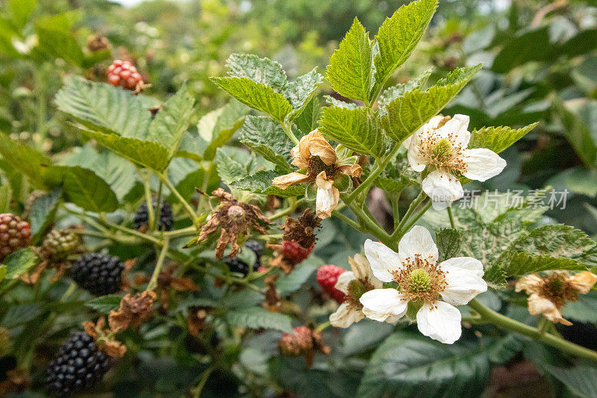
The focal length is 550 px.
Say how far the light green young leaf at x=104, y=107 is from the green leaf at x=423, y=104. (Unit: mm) 158 mm.
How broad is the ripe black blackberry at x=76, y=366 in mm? 21 mm.
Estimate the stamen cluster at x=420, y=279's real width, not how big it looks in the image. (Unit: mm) 17 mm.
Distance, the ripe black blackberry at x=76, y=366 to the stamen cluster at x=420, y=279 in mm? 155 mm.
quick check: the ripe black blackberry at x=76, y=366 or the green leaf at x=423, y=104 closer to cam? The green leaf.
